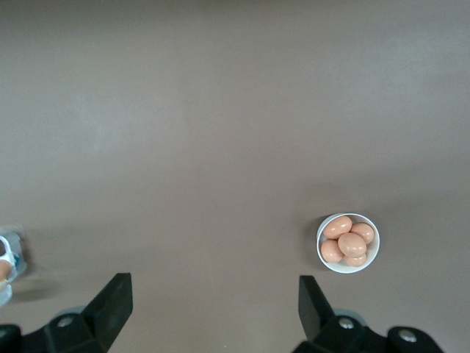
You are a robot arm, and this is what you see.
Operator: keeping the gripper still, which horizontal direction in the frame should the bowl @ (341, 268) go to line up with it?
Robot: left
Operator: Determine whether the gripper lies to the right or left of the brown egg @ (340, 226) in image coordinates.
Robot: left
